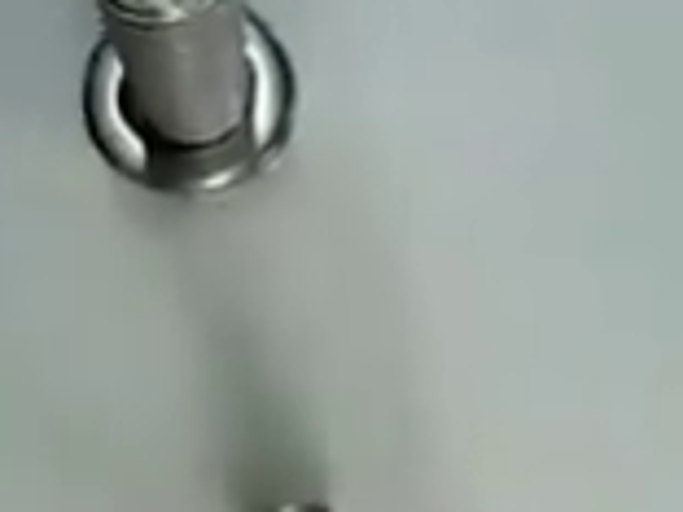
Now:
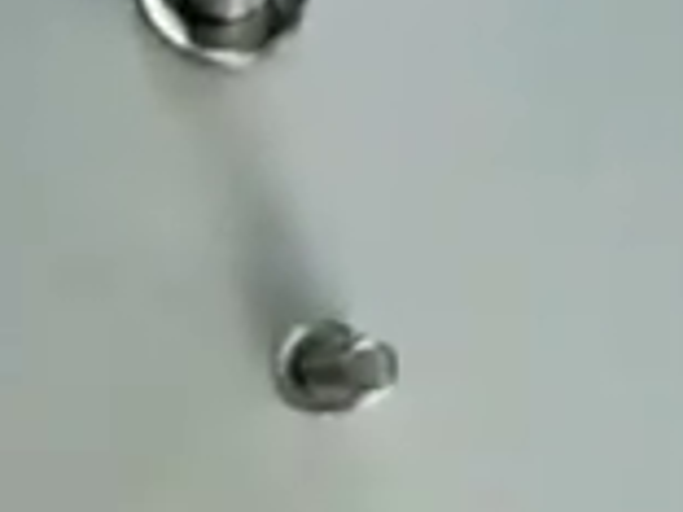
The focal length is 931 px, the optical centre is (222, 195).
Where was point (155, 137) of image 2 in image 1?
[117, 275]
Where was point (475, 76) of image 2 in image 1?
[499, 205]
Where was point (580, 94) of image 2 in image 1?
[624, 224]
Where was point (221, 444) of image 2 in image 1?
out of view
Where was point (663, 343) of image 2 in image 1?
out of view
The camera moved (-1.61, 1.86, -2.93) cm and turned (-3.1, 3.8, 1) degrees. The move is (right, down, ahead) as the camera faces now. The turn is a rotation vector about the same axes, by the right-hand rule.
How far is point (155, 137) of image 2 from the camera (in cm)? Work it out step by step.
In image 1: (117, 275)
Lens distortion: small
Without the rotation = (117, 275) rotated by (3.1, -3.8, -1) degrees = (55, 227)
Disparity in x = 55 − 155 = -100 px
Pixels from centre = 55 − 222 = -167 px
Depth = (focal length × move right − pixels from centre × move ahead) ÷ disparity = (931 × (-1.61) − (-167) × (-2.93)) ÷ (-100) = (-1498.91 − 489.31) ÷ (-100) = -1988.22 ÷ (-100) = 19.9 cm
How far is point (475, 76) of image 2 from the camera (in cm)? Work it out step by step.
In image 1: (499, 205)
Lens distortion: too large to triangulate
Estimated depth ≈ 20.3 cm
